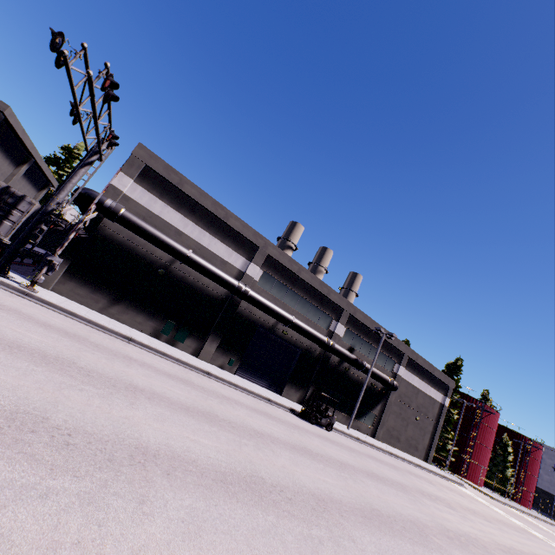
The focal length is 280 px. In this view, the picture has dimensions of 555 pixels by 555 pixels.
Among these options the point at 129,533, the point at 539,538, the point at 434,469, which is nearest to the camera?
the point at 129,533

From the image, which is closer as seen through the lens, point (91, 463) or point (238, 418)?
point (91, 463)

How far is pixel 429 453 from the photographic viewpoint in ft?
114

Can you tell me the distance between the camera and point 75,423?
5219mm

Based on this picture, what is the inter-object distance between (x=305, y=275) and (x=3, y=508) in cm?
2325

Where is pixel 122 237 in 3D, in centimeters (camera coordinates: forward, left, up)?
(1841, 1027, 267)

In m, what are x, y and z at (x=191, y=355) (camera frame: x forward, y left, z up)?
(20.17, 6.27, -5.70)

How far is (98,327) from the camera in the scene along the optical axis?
14383 mm

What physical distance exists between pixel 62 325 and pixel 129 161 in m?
11.9

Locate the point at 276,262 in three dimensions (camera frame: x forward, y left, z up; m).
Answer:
(24.22, 0.11, 1.32)

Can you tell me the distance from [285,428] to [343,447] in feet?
18.4

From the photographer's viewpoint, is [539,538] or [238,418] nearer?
[238,418]

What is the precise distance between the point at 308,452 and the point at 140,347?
9994 millimetres

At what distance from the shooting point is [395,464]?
21672 mm

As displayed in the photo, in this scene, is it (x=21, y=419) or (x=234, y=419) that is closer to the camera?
(x=21, y=419)

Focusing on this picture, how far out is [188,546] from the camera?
377 cm

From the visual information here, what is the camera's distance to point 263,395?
63.3ft

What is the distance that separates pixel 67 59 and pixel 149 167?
10.4 m

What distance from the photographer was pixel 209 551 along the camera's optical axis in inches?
153

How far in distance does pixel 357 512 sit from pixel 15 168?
43490mm

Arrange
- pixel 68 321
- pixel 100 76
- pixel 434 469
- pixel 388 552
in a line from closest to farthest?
pixel 388 552, pixel 100 76, pixel 68 321, pixel 434 469

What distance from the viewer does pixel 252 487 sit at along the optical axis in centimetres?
629

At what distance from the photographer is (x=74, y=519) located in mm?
3311
